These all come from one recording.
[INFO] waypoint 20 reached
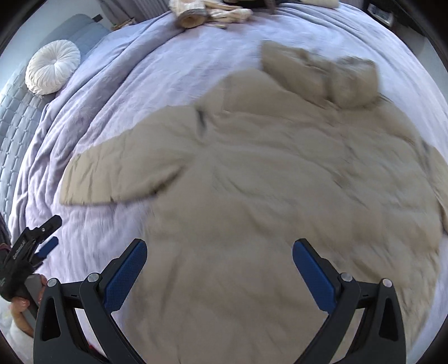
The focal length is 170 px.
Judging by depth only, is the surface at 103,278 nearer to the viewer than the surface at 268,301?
Yes.

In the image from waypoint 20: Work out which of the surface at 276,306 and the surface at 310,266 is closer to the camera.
The surface at 310,266.

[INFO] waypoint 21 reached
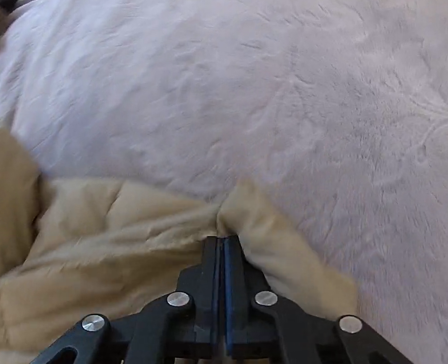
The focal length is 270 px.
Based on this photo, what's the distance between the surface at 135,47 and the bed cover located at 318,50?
12.5 cm.

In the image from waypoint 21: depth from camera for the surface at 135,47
17.2 cm.

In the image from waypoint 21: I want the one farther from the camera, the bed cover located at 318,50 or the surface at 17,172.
The surface at 17,172.

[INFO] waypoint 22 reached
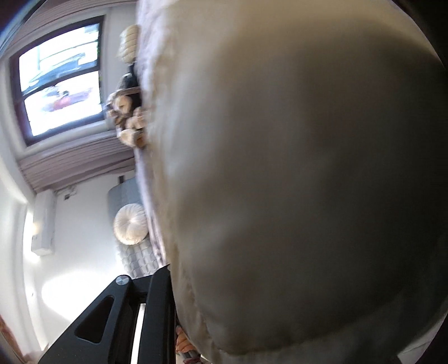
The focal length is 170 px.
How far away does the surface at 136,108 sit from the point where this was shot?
80.9 cm.

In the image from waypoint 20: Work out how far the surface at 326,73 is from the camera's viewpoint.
21.4 cm.

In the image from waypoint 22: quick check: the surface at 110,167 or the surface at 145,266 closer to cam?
The surface at 145,266.

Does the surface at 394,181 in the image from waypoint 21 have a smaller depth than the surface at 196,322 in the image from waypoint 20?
Yes.

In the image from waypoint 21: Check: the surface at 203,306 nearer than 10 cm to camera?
Yes.

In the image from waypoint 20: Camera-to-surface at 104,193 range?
25.1 cm.

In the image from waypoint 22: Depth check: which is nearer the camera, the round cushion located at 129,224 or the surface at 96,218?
The round cushion located at 129,224.

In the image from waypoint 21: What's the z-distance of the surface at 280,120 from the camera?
12.5 cm.

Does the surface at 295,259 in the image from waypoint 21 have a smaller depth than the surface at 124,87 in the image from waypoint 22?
Yes.

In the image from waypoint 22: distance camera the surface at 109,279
125.6 cm.

